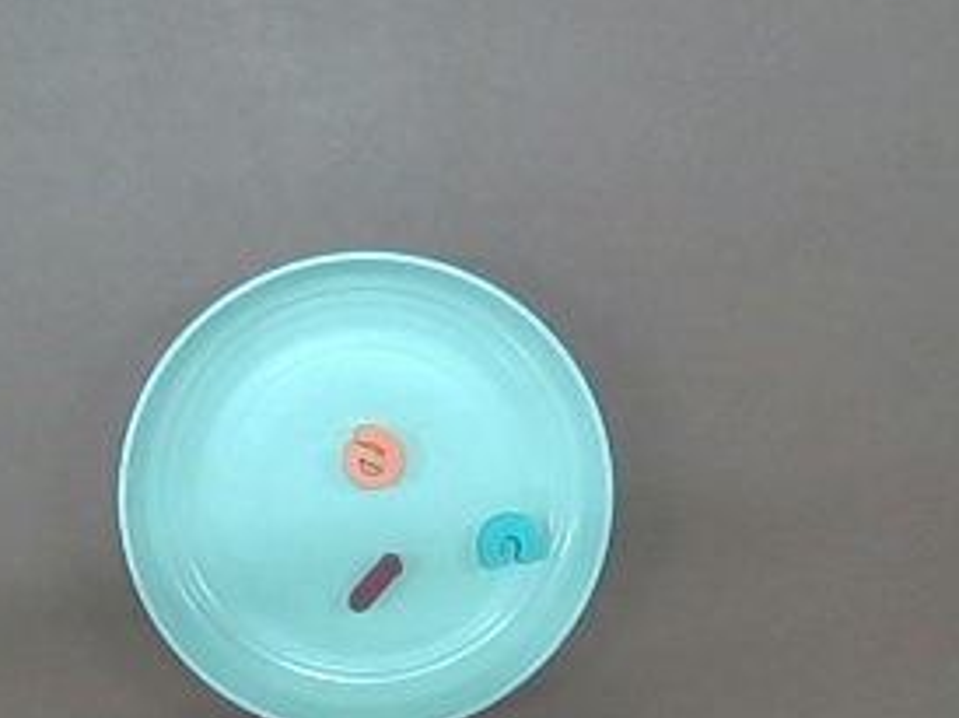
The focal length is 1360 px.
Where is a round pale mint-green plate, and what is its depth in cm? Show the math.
Location: (246, 527)
Opposite edges: (120, 495), (610, 495)
Span in the image = 610 - 120 = 490 px
Physical span ≈ 19.7 cm
Depth = focal length · physical span / span in the image = 1360 · 19.7 / 490 = 54.7 cm
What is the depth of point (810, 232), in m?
0.57
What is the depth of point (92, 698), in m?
0.57
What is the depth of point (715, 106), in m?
0.55
